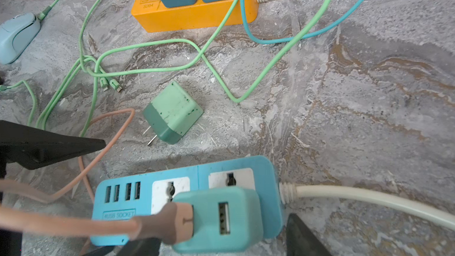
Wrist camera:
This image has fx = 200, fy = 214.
1. depth of the teal charger seen at x=228, y=220
A rough figure will do.
About 9 centimetres.
